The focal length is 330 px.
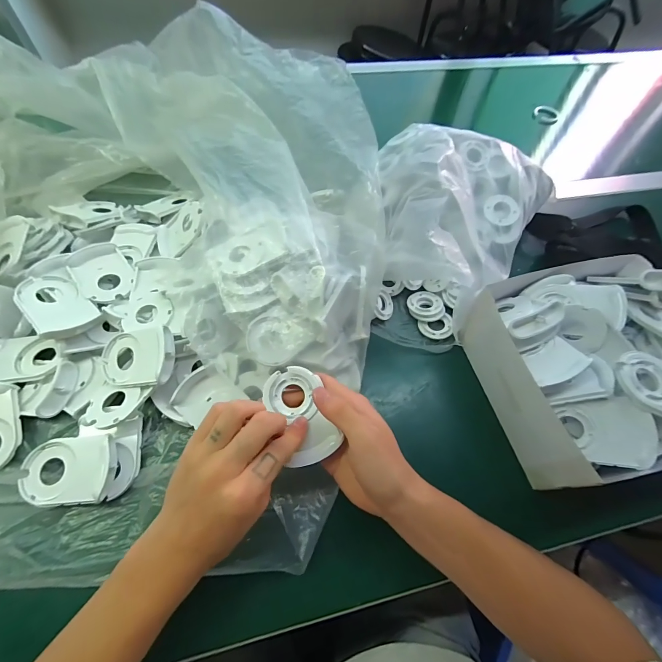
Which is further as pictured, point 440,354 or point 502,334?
point 440,354

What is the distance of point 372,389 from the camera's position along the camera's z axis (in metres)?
0.386

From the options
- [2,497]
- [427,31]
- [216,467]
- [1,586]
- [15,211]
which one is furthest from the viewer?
[427,31]

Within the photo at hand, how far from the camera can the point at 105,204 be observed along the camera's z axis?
1.633ft

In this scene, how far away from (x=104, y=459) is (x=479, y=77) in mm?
2481

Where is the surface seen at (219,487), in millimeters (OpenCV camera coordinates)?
(-74, 103, 224)

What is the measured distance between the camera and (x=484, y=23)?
1.431 metres

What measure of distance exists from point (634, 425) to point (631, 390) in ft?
0.104

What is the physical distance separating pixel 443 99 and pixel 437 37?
706 millimetres

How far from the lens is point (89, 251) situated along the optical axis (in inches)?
15.94

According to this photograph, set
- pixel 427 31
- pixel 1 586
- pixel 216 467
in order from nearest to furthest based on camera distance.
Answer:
pixel 216 467 < pixel 1 586 < pixel 427 31

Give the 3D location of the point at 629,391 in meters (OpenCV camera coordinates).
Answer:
(0.259, 0.052, 0.286)

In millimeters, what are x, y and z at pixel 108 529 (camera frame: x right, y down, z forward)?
(-199, 178, 305)

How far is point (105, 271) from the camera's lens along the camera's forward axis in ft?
1.314

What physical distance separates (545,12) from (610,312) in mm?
1585

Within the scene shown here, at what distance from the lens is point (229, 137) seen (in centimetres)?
41.2

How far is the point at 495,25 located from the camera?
1391 millimetres

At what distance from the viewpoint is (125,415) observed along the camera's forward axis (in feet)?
1.050

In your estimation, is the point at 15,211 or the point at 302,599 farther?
the point at 15,211

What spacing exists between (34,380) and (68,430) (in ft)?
0.219

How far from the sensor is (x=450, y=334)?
0.410 meters

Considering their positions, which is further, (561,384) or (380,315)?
(380,315)

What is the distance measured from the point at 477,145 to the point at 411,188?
139 mm
